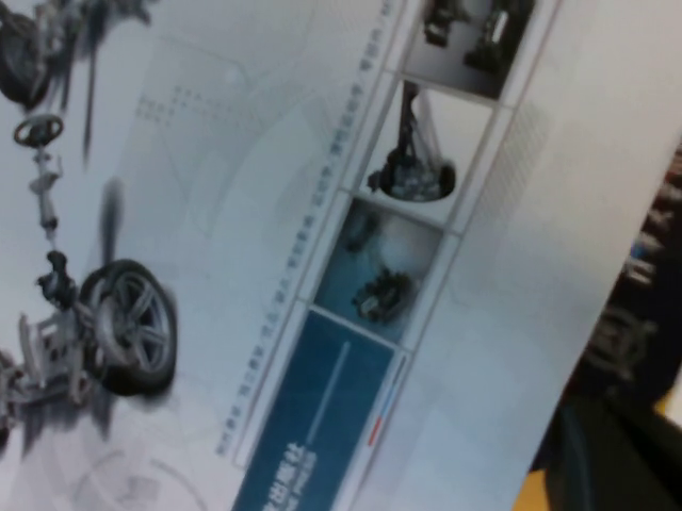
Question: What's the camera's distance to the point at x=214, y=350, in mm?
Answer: 149 millimeters

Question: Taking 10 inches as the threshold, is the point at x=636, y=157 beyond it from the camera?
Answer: no

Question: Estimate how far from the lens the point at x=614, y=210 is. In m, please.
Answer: 0.12 meters

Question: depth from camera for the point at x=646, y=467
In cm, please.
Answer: 9 centimeters

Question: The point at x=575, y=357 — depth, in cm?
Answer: 12 centimeters

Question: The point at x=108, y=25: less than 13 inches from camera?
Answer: yes

